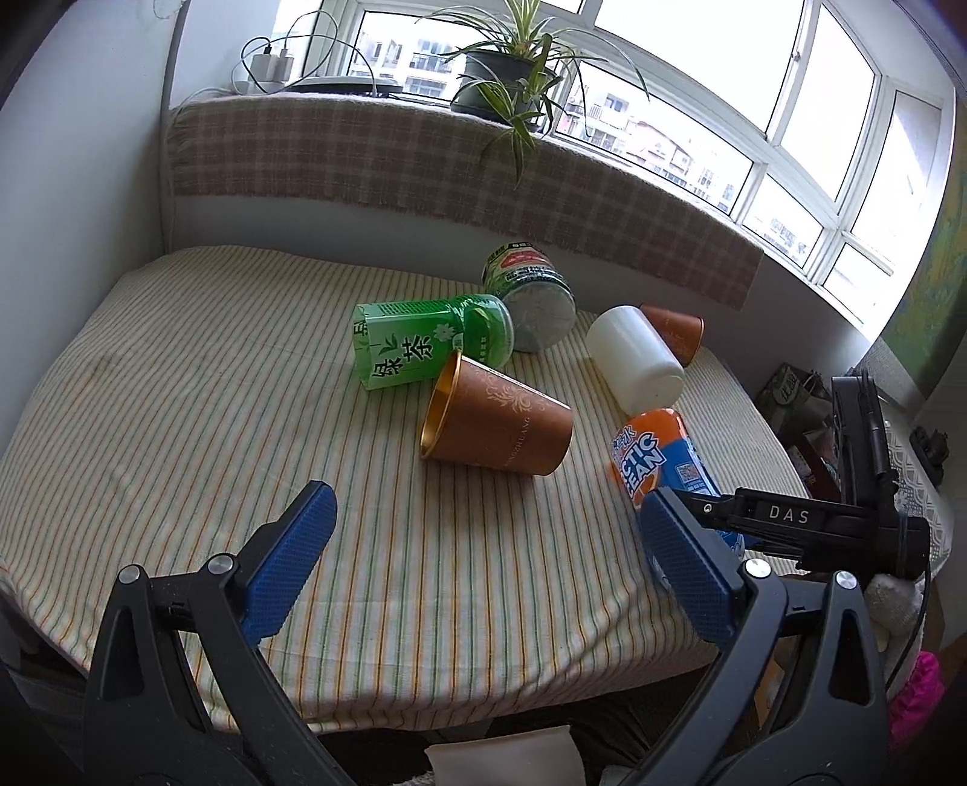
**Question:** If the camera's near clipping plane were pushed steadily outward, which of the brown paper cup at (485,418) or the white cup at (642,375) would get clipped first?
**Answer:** the brown paper cup

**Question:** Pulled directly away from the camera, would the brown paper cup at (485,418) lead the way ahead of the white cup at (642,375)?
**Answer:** no

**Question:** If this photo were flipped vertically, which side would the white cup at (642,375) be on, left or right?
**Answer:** right

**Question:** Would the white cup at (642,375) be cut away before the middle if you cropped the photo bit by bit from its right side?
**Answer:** yes

